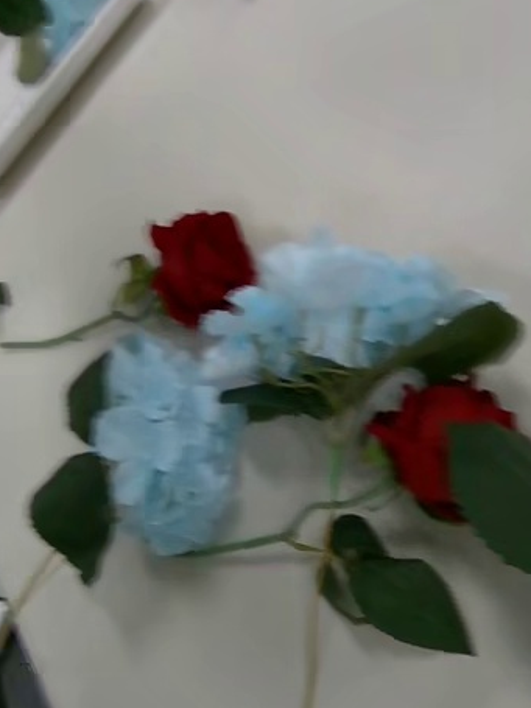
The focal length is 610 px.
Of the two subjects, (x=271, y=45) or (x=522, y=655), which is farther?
(x=271, y=45)

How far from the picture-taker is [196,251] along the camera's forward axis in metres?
0.45

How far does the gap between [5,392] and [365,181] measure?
397mm

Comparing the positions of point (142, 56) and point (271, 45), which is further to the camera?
point (142, 56)

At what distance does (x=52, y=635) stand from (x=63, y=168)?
493 mm

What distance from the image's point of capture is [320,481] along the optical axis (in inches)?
15.42

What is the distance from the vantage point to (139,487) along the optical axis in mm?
377

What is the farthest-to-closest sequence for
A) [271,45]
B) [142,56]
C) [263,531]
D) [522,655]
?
[142,56] → [271,45] → [263,531] → [522,655]

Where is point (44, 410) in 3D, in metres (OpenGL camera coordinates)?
(-0.204, -0.052, -0.562)

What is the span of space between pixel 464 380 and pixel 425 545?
0.10 m

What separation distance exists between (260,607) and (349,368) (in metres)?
0.17

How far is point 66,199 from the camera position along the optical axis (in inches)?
26.43

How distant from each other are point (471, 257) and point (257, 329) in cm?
14.7

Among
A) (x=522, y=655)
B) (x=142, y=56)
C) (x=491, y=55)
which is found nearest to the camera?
(x=522, y=655)

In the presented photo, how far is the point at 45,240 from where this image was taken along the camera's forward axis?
2.177 ft

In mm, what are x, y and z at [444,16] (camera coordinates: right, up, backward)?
(139, 263, -483)

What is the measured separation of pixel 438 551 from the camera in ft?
1.11

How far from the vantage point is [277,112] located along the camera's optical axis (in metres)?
0.54

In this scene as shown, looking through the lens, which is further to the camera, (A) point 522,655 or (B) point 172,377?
(B) point 172,377

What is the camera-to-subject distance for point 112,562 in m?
0.46

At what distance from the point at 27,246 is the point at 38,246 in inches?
0.79

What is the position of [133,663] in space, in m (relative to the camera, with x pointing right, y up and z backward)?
(-0.092, -0.215, -0.414)

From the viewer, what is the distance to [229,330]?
1.212 ft
